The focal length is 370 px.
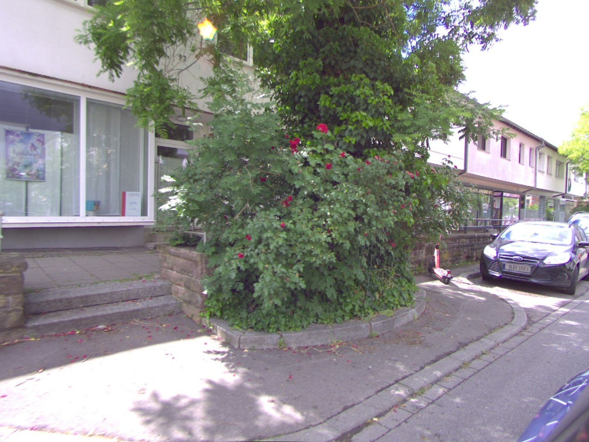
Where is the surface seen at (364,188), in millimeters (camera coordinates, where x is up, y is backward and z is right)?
(318, -3814, 714)

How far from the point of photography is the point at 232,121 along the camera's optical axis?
3337 millimetres

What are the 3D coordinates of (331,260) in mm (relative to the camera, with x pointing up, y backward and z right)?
(-444, -4337, 422)

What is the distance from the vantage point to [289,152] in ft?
13.7

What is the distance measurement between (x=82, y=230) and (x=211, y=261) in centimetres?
431

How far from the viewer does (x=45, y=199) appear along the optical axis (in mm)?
6236

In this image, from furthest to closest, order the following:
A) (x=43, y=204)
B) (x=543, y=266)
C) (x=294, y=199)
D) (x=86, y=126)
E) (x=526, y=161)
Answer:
1. (x=526, y=161)
2. (x=543, y=266)
3. (x=86, y=126)
4. (x=43, y=204)
5. (x=294, y=199)

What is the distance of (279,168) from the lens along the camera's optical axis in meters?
3.77

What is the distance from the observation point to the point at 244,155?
14.2ft

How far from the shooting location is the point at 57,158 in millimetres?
6572

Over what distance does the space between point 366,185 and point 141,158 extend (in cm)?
553

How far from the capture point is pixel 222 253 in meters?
4.12

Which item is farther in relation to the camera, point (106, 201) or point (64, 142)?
point (106, 201)

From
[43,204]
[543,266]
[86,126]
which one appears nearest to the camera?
[43,204]

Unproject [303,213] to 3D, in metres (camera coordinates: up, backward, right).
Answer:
(0.08, -3.85, 0.09)

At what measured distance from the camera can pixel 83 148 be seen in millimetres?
6870

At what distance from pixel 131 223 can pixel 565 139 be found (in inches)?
1294

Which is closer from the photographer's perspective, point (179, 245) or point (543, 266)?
point (179, 245)

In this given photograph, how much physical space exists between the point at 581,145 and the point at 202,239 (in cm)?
2846

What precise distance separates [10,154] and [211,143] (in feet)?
16.2

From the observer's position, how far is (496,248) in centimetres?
884

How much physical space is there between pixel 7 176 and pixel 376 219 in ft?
20.4

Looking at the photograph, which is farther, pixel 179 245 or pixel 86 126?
pixel 86 126
